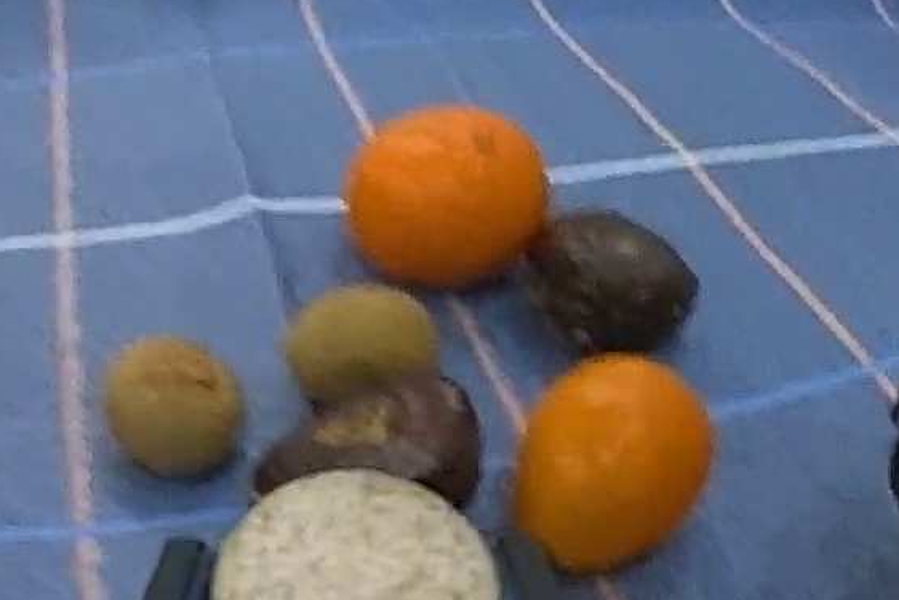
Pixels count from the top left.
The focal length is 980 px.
Input: width of the dark fruit seen at (594, 274)?
a: 27 centimetres b: 7 centimetres c: 14 centimetres d: 4 centimetres
Output: d
Input: Which has more distance from the camera: the dark fruit seen at (594, 274) or the orange seen at (619, 434)?
a: the dark fruit b: the orange
Output: a
